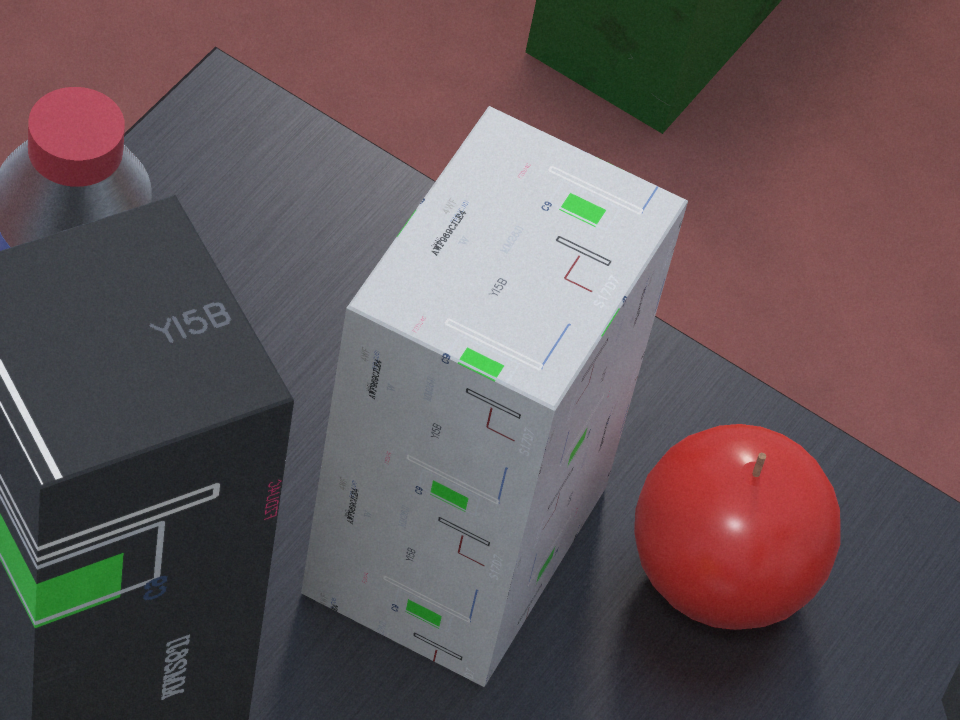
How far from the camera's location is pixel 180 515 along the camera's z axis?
882 mm

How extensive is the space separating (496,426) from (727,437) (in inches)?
5.08

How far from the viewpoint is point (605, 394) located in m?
1.00

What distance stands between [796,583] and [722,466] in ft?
0.14

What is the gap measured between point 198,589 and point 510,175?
0.515ft

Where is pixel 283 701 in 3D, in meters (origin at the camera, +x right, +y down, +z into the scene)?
(-0.062, 0.108, 1.033)

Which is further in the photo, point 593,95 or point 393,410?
point 593,95

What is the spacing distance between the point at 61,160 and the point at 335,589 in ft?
0.53

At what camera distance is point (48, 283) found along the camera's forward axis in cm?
87.5

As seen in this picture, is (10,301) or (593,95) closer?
(10,301)

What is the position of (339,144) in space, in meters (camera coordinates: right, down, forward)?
(-0.051, -0.078, 1.171)

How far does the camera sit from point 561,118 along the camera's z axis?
2.28 m

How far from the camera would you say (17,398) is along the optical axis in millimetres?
852

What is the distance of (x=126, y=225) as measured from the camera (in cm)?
89.0

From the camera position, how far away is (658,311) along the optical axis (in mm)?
2191

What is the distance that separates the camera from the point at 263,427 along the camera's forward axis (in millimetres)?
867

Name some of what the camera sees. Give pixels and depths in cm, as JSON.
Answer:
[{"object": "box", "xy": [485, 391], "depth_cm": 93.0}]

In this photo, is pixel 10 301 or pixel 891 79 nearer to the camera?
pixel 10 301
